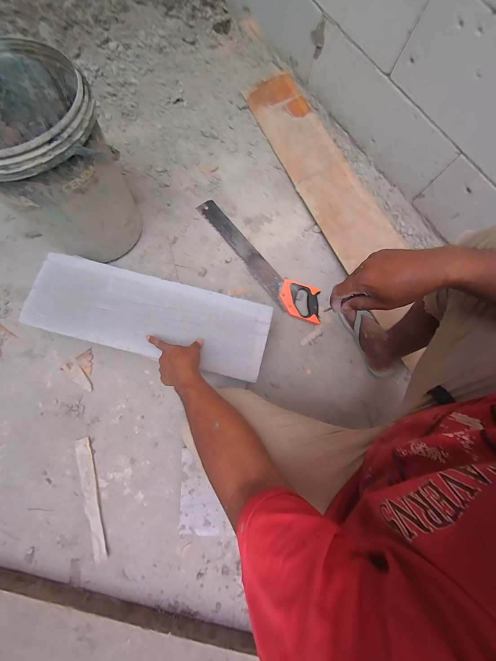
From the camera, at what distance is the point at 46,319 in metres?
0.61

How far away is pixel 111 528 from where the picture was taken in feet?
2.16

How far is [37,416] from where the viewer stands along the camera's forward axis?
0.72 m

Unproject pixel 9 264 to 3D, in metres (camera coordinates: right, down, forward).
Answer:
(-0.756, -0.209, 0.800)

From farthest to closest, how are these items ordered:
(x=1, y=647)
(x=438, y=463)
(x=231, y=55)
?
1. (x=231, y=55)
2. (x=1, y=647)
3. (x=438, y=463)

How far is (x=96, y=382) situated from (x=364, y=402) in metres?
0.80

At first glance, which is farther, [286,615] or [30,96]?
[30,96]

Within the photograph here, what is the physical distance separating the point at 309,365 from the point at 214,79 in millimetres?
1159

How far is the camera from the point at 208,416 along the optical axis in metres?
0.40

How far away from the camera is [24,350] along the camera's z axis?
0.75 m

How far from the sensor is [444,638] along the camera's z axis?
0.445ft

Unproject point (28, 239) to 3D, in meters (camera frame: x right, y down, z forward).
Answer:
(-0.712, -0.297, 0.820)

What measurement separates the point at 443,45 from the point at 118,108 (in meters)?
1.01

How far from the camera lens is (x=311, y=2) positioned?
756 millimetres

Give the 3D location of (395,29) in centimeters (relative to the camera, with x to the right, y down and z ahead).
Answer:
(37.1, -75.9, 63.7)

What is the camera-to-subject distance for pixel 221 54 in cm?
102.4

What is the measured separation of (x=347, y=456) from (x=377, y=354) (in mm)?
373

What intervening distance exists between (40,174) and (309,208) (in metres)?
0.73

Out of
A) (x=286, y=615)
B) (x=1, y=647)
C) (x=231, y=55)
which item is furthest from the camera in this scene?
(x=231, y=55)

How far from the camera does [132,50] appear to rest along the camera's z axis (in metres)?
1.00

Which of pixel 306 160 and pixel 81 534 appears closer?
pixel 81 534

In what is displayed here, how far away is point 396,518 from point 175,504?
61.7 centimetres
